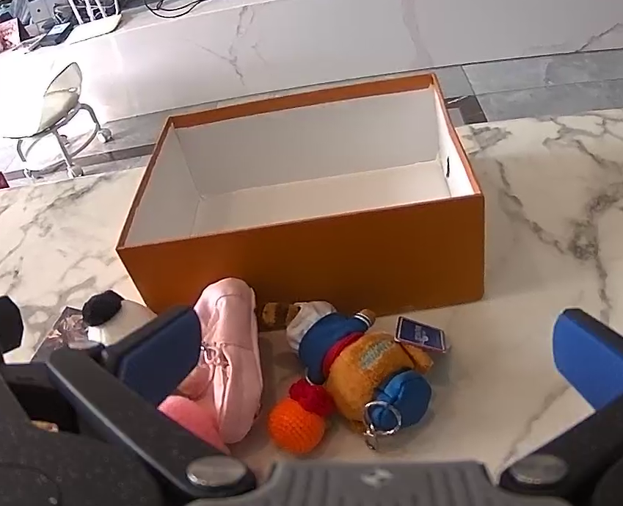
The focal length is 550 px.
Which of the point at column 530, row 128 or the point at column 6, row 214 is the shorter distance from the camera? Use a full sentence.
Between the point at column 530, row 128 and the point at column 6, row 214, the one closer to the camera is the point at column 530, row 128.
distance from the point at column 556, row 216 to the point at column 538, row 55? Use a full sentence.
The distance of the point at column 556, row 216 from the point at column 538, row 55 is about 128.2 centimeters.
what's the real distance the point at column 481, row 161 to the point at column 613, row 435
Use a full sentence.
The actual distance between the point at column 481, row 161 and the point at column 613, row 435 is close to 57.4 centimeters.
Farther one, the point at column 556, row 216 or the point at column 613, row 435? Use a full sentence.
When the point at column 556, row 216 and the point at column 613, row 435 are compared by camera distance, the farther is the point at column 556, row 216.
